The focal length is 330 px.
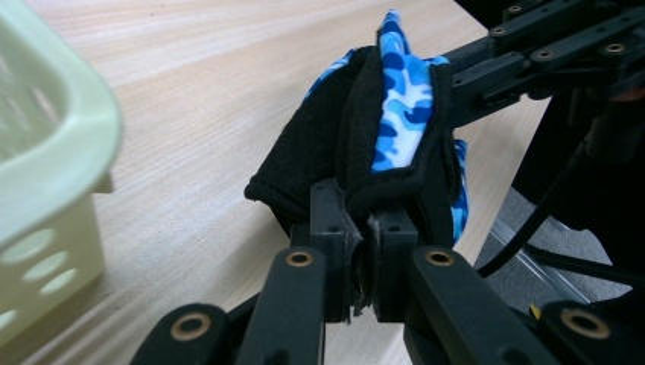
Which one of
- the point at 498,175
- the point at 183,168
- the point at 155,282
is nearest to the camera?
the point at 155,282

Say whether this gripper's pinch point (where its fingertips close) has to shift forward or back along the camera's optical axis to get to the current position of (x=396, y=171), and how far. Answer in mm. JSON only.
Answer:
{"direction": "back", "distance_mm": 25}

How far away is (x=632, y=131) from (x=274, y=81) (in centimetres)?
21.0

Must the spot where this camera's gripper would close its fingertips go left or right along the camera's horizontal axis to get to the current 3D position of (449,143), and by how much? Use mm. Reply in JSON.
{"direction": "right", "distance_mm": 28}

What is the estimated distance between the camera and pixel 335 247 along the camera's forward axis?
7.8 centimetres

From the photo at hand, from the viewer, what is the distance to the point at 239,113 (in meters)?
0.176

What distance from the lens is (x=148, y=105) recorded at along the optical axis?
0.155m

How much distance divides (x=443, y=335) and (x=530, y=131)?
0.315m

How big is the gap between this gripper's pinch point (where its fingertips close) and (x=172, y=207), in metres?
0.074

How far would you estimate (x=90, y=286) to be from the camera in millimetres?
108

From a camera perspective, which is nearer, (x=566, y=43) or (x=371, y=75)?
(x=371, y=75)

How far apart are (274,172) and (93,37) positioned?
0.447 feet

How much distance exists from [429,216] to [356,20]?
0.824 feet

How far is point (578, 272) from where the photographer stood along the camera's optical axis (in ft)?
3.769

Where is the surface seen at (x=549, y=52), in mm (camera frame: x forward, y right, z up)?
(135, 95, 54)

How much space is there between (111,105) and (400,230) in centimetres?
6.3

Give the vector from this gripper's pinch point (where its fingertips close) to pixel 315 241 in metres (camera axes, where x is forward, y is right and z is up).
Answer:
(-0.035, -0.012, -0.007)

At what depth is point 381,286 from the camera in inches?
3.05

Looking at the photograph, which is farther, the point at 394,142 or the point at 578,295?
the point at 578,295

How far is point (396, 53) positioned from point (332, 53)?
15.4cm

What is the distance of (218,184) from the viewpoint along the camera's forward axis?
0.485 ft

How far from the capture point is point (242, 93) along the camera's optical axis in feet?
0.606

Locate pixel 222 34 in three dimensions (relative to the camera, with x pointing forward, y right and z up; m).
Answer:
(0.205, -0.061, 0.092)

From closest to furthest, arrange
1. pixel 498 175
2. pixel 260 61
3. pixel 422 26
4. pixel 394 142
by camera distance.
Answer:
pixel 394 142
pixel 260 61
pixel 498 175
pixel 422 26

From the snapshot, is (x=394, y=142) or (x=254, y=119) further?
(x=254, y=119)

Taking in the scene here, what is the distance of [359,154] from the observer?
0.091 metres

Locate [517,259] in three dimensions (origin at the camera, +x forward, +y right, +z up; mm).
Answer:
(1198, 722, -284)
